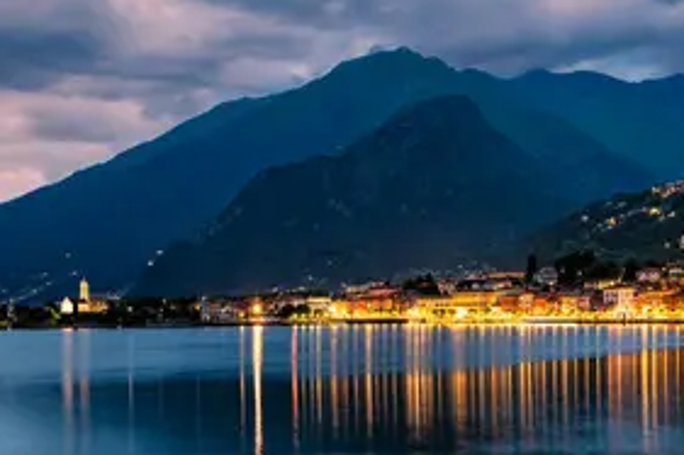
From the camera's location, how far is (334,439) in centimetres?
7837

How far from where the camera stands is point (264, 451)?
73.6 meters

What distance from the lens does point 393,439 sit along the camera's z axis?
77998 millimetres

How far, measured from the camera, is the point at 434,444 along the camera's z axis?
7467 cm

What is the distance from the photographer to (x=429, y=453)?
231 feet

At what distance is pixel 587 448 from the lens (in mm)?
70016

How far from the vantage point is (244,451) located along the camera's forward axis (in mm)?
73859

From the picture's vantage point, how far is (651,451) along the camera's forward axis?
6838cm
